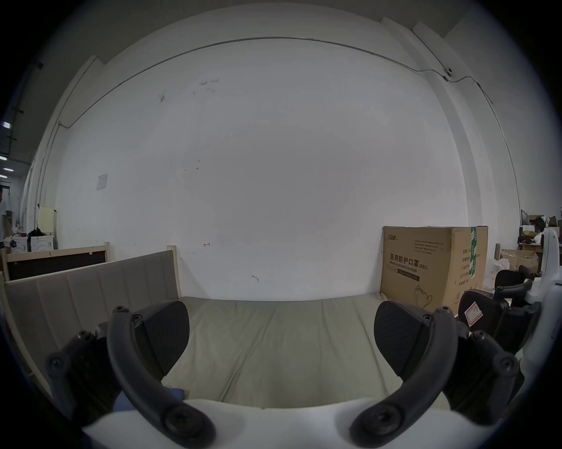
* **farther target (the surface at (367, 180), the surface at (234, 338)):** surface at (367, 180)
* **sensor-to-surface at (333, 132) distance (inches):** 42
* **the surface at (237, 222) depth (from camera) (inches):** 42
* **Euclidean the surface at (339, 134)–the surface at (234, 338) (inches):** 56
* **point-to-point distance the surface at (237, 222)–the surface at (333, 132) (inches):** 37
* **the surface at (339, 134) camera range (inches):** 42
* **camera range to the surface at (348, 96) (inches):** 42
